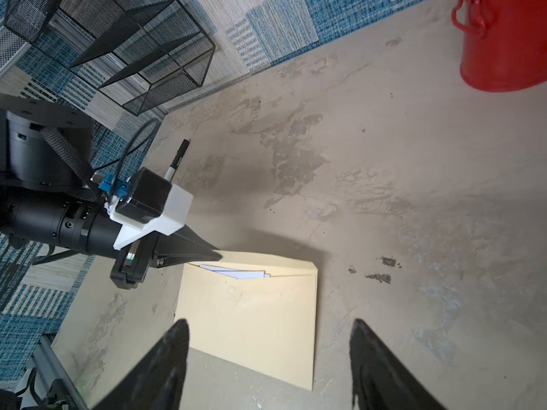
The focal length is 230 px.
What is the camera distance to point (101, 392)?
40.4 cm

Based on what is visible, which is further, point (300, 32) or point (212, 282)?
point (300, 32)

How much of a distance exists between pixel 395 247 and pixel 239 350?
22.4cm

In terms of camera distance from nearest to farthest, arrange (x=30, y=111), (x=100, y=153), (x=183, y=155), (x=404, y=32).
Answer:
1. (x=30, y=111)
2. (x=404, y=32)
3. (x=183, y=155)
4. (x=100, y=153)

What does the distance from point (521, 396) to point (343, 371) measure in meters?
0.127

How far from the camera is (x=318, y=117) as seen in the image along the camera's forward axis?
393mm

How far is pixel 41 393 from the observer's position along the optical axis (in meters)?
0.508

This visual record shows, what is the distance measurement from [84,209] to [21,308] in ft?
2.152

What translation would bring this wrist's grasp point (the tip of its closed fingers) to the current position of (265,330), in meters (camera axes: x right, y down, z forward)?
(-0.009, 0.096, 0.193)

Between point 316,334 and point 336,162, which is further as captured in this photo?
point 336,162

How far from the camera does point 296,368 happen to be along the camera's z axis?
0.252 metres

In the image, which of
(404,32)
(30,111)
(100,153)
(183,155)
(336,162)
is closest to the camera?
(30,111)

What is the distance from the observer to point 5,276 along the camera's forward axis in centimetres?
57.7

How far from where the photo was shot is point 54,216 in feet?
0.715

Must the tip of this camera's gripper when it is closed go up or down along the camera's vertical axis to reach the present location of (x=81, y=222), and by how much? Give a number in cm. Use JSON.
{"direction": "up", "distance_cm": 3.3}

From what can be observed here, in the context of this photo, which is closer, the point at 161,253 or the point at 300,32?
the point at 161,253

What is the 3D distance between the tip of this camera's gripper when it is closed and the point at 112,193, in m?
0.172

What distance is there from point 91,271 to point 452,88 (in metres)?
0.852

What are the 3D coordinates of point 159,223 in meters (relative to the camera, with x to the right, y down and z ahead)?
(-0.096, 0.014, 0.193)

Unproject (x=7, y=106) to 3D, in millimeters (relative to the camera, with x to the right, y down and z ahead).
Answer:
(-217, -75, 183)

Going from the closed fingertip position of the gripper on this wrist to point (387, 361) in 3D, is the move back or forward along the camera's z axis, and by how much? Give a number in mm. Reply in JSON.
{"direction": "back", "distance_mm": 24}

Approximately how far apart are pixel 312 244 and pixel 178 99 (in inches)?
27.90

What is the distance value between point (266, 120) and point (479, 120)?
1.081ft

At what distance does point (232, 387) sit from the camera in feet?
0.918

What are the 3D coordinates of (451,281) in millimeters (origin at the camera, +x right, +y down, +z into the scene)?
(162, 65, 214)

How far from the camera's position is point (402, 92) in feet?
1.061

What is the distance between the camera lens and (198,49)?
0.591 metres
